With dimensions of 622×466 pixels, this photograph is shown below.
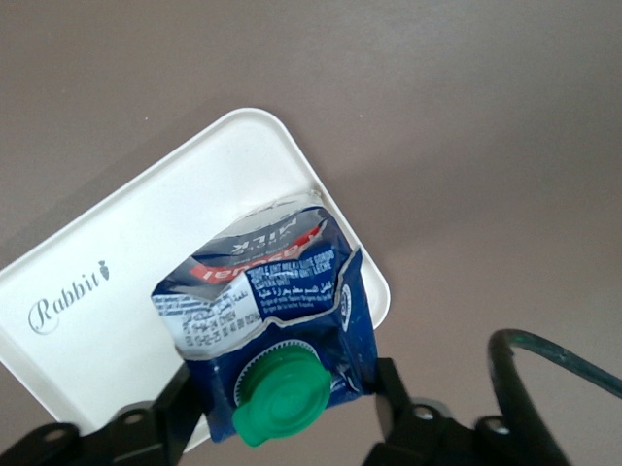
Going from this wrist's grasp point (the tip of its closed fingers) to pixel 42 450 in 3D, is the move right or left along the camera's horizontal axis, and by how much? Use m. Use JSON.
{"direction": "left", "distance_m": 0.058}

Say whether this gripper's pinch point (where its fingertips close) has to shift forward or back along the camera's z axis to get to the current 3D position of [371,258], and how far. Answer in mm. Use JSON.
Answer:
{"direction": "forward", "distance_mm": 164}

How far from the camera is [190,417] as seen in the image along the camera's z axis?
136 mm

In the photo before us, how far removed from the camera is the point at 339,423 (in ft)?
1.157

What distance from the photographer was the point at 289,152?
30.0 centimetres

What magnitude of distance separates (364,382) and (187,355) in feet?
0.206

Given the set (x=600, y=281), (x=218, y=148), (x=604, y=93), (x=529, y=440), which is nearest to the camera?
(x=529, y=440)

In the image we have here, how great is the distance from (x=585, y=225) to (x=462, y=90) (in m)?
0.169

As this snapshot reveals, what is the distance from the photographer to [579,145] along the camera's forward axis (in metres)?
0.325

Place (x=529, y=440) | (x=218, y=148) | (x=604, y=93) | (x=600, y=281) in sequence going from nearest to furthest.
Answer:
(x=529, y=440) → (x=218, y=148) → (x=604, y=93) → (x=600, y=281)

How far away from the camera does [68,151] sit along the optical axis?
0.294 metres

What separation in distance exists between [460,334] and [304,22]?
0.300 metres

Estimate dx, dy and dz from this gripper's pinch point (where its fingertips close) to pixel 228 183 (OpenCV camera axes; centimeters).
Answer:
(-5.7, -10.1, 13.6)

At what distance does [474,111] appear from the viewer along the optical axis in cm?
31.3

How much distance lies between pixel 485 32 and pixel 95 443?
360 mm

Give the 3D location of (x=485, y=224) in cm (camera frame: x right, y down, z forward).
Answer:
(15.2, -0.9, 33.1)

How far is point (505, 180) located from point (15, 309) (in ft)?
1.387

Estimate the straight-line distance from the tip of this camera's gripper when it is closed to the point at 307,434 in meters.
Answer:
0.228

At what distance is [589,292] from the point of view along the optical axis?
35.0 cm

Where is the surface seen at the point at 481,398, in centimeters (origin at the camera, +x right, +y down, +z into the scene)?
(16.2, 15.8, 35.9)

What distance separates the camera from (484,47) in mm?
305

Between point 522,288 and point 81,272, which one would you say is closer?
point 81,272

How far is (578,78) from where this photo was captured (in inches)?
12.39

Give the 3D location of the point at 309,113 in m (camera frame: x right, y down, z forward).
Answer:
(-0.003, -0.098, 0.303)

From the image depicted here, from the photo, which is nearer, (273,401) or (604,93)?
(273,401)

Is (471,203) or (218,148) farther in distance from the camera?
(471,203)

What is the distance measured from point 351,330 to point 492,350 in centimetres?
5.1
